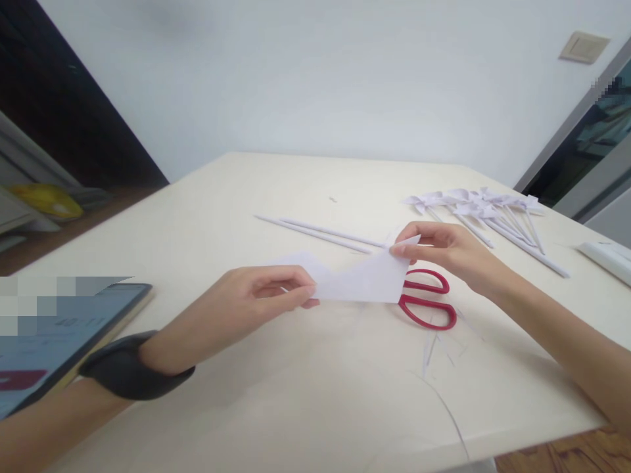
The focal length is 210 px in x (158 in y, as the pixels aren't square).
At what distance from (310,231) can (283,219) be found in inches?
2.81

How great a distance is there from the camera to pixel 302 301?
0.170 meters

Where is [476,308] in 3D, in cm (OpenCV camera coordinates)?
(19.8, 12.1, 21.7)

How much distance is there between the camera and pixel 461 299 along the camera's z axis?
233 mm

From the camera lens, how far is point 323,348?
21.1cm

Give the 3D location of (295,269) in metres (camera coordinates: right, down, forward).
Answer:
(-0.016, 0.038, 0.194)

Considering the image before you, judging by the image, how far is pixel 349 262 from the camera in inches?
12.03

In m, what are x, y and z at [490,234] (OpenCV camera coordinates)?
(0.345, -0.005, 0.341)

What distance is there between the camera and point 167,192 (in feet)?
1.874

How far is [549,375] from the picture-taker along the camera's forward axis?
0.143m

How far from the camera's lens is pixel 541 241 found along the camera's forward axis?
31.1 cm

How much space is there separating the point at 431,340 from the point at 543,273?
0.257 m

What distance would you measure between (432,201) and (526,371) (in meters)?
0.427

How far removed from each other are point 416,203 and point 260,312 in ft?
1.444

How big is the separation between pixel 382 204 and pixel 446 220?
0.512 feet

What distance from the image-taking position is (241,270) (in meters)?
0.182

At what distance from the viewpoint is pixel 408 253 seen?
0.574 feet
